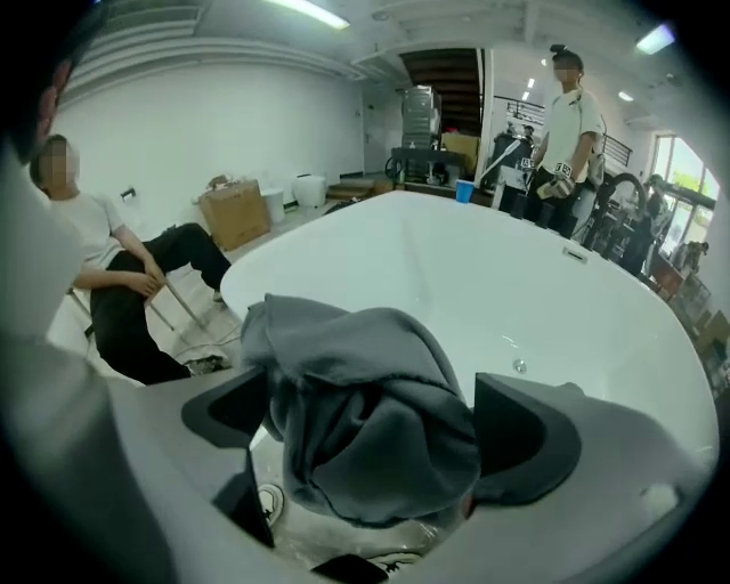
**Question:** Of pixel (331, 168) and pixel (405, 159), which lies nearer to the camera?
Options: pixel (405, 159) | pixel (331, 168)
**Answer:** pixel (405, 159)

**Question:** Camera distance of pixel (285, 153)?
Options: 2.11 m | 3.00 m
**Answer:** 2.11 m

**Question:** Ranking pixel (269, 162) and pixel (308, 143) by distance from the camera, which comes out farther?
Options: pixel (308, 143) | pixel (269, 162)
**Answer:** pixel (308, 143)

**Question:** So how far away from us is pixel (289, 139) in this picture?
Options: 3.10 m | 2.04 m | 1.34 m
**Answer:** 2.04 m

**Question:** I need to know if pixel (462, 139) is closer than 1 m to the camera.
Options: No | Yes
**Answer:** No

